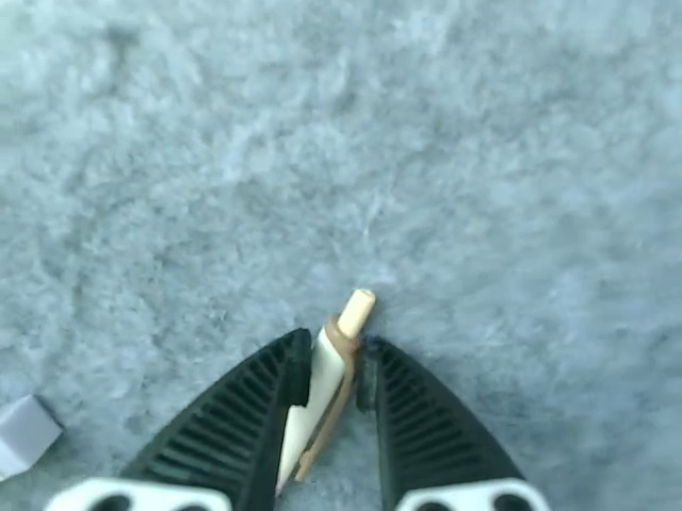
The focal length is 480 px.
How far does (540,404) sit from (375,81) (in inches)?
3.58

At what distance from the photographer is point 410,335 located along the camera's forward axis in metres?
0.122

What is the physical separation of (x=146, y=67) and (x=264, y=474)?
0.290 feet

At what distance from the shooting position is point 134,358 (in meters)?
0.133

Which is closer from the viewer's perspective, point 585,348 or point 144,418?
point 585,348

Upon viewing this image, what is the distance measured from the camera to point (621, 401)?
0.124 metres

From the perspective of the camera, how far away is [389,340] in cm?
12.3

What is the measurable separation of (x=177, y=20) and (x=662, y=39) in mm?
99

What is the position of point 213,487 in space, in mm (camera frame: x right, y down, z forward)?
(-23, 37, 77)

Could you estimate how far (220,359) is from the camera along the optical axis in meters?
0.130

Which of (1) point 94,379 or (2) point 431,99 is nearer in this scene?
(2) point 431,99

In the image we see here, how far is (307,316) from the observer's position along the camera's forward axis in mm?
123

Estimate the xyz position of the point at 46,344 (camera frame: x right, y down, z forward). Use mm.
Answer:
(-86, 25, 134)

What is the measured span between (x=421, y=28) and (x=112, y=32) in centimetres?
6.7

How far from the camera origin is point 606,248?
0.110 metres

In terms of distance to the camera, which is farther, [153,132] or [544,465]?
[544,465]

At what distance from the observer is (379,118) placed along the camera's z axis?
0.105 meters

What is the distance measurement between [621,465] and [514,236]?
0.073 meters

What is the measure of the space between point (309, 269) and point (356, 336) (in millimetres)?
20

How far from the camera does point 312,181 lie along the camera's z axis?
0.365 feet

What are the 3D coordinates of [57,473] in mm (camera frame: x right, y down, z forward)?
(-93, 68, 150)
